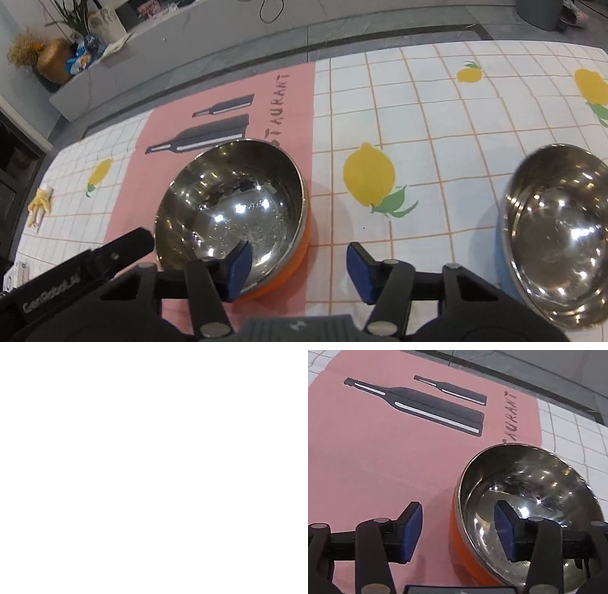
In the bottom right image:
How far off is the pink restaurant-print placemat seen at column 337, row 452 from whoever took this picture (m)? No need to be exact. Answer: Roughly 0.25 m from the viewpoint.
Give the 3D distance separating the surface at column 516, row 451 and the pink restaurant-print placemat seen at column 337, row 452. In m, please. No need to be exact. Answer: Straight line: 0.16 m.
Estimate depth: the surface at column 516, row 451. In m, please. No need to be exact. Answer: It's about 0.22 m away.
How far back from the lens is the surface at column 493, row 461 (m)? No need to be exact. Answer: I'd estimate 0.22 m.
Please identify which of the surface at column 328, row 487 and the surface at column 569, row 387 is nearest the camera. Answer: The surface at column 328, row 487 is nearer.
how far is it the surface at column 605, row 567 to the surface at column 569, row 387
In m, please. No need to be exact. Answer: Looks like 1.40 m.
